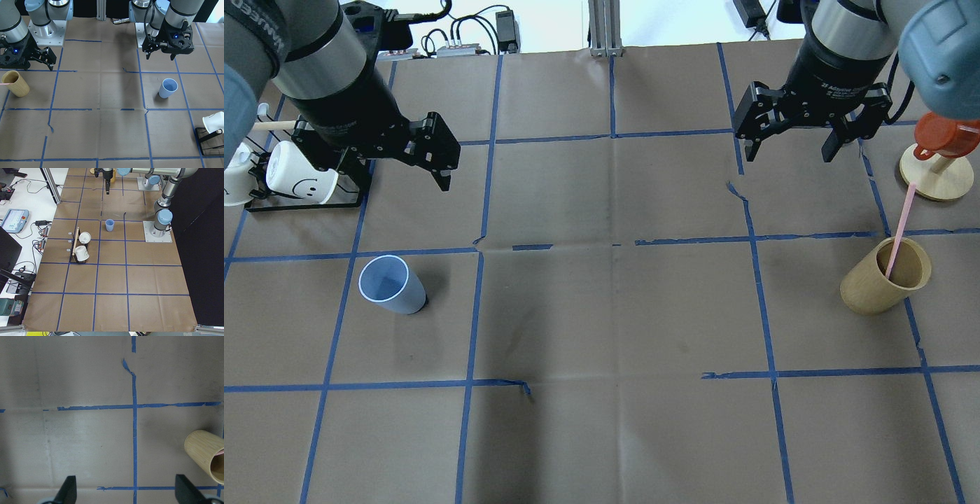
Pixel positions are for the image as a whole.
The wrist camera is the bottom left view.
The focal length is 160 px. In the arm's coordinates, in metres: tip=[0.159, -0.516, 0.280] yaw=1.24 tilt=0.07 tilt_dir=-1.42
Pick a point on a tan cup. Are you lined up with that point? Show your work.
Tan cup: pixel (206, 455)
Spot straight below the gripper: (124, 428)
Offset right in the picture ≈ 0.166 m
Offset up in the picture ≈ -0.038 m
Picture right, in the arm's axes = (cos(yaw), sin(yaw)) = (cos(1.24), sin(1.24)) = (0.325, 0.946)
Picture up, in the arm's axes = (-sin(yaw), cos(yaw)) = (-0.946, 0.325)
Move = offset right × picture right + offset up × picture up = 0.166 × (0.325, 0.946) + (-0.038) × (-0.946, 0.325) = (0.090, 0.145) m
Goal = tip + move = (0.159, -0.516) + (0.090, 0.145) = (0.249, -0.371) m
Length of the move = √(0.090² + 0.145²) = 0.171 m
Lined up (within 0.02 m)? 0.171 ≥ 0.02, so no
